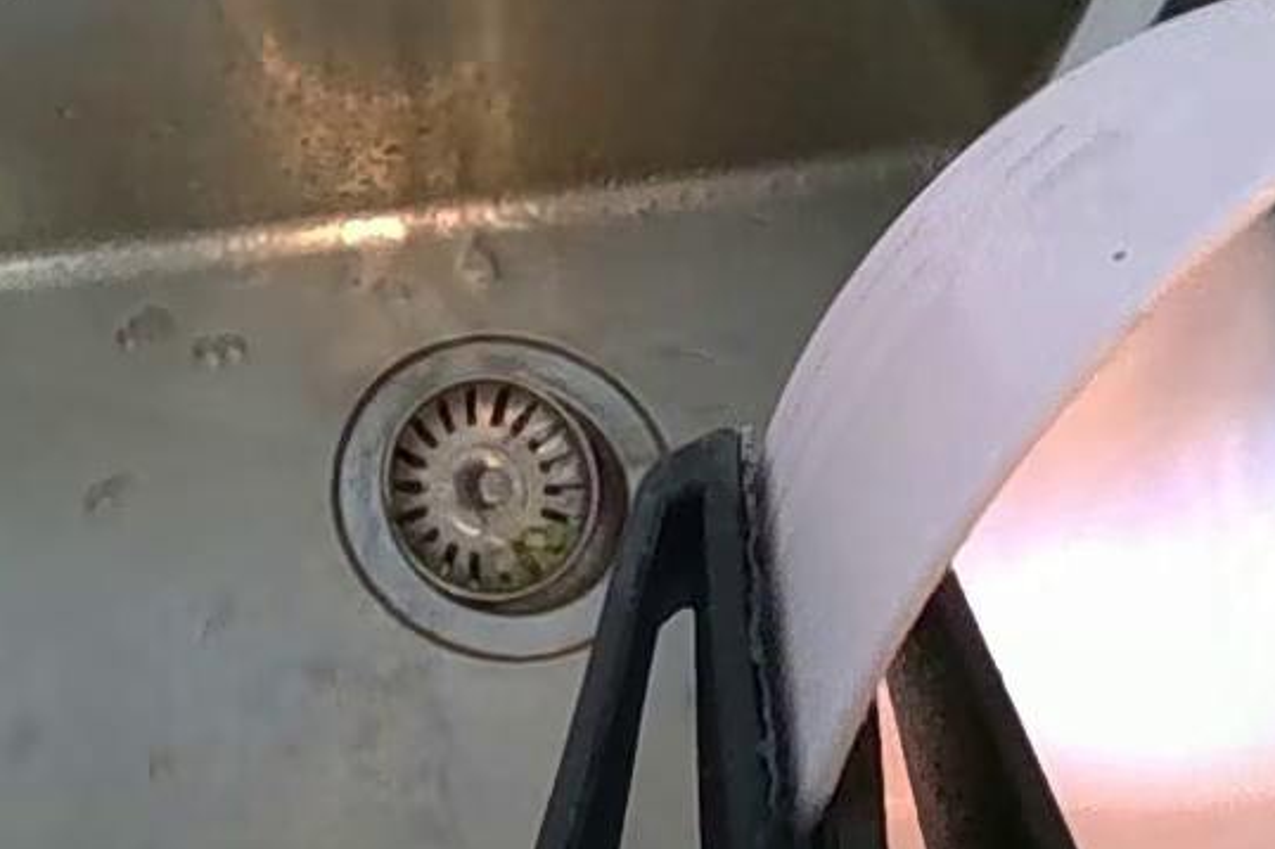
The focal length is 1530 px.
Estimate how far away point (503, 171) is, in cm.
53.4
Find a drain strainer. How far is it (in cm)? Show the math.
Location: (503, 444)
Opposite edges: (429, 633), (540, 343)
Size in the image = sqrt((540 - 429)^2 + (633 - 343)^2) = 311 px
Real size: about 11.2 cm
Depth = focal length * real size / size in the image = 1530 * 11.2 / 311 = 55.1 cm
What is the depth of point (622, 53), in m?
0.49
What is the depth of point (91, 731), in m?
0.47
